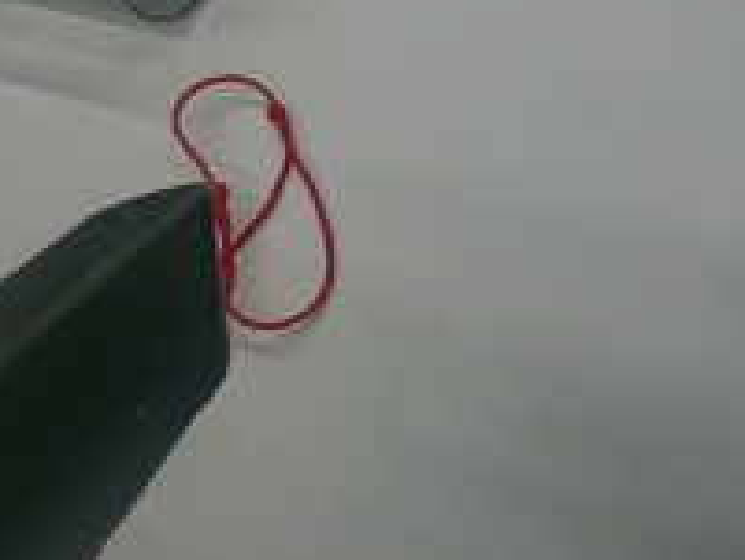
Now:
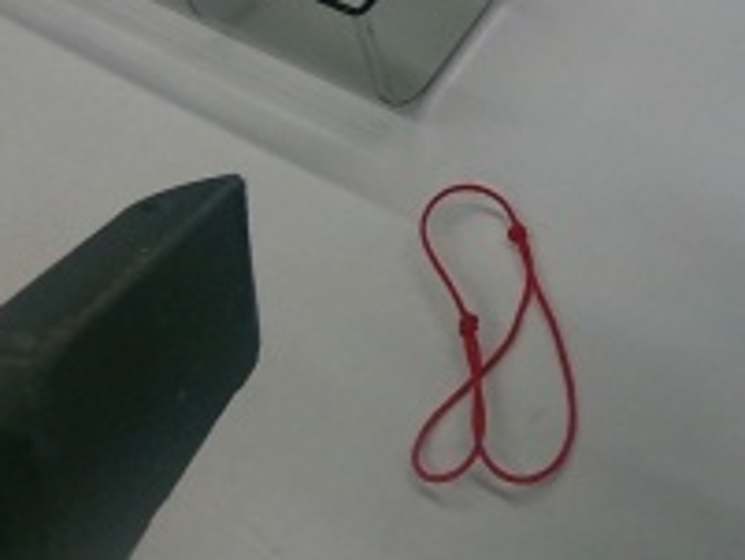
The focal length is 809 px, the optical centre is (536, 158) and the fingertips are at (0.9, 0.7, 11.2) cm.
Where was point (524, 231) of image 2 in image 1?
[283, 111]
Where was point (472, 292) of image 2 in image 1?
[228, 172]
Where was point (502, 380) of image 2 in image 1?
[258, 244]
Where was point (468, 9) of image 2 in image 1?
out of view
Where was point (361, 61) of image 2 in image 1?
out of view
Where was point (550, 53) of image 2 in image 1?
out of view
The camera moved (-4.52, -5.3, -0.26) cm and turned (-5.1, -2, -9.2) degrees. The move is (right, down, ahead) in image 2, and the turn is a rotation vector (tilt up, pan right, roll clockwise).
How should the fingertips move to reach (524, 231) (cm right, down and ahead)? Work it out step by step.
In image 1: (283, 111)
Lens distortion: small
With the camera's turn undone = (283, 111) rotated by (5.1, 2, 9.2) degrees = (327, 1)
Shift in y = 1 − 231 = -230 px
Pixels from centre = 1 − 158 = -157 px
Depth = (focal length × move down − pixels from centre × move ahead) ÷ shift = (809 × (-5.3) − (-157) × (-0.26)) ÷ (-230) = (-4287.7 − 40.82) ÷ (-230) = -4328.52 ÷ (-230) = 18.8 cm
Right of the camera = (x − centre x) × depth ÷ focal length = (524 − 536) × 18.8 ÷ 809 = -0.3 cm
Down from the camera = (y − centre y) × depth ÷ focal length = (231 − 158) × 18.8 ÷ 809 = 1.7 cm
Offset = (right, down, depth) − fingertips = (-0.3, 1.7, 18.8) − (0.9, 0.7, 11.2) = (-1.2, 1.0, 7.6) cm
Is that point where the fingertips would close? no
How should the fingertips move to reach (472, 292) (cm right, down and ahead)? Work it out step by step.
In image 1: (228, 172)
Lens distortion: small
With the camera's turn undone = (228, 172) rotated by (5.1, 2, 9.2) degrees = (266, 54)
Shift in y = 54 − 292 = -238 px
Pixels from centre = 54 − 158 = -104 px
Depth = (focal length × move down − pixels from centre × move ahead) ÷ shift = (809 × (-5.3) − (-104) × (-0.26)) ÷ (-238) = (-4287.7 − 27.04) ÷ (-238) = -4314.74 ÷ (-238) = 18.1 cm
Right of the camera = (x − centre x) × depth ÷ focal length = (472 − 536) × 18.1 ÷ 809 = -1.4 cm
Down from the camera = (y − centre y) × depth ÷ focal length = (292 − 158) × 18.1 ÷ 809 = 3.0 cm
Offset = (right, down, depth) − fingertips = (-1.4, 3.0, 18.1) − (0.9, 0.7, 11.2) = (-2.3, 2.3, 6.9) cm
Is that point where the fingertips would close? no
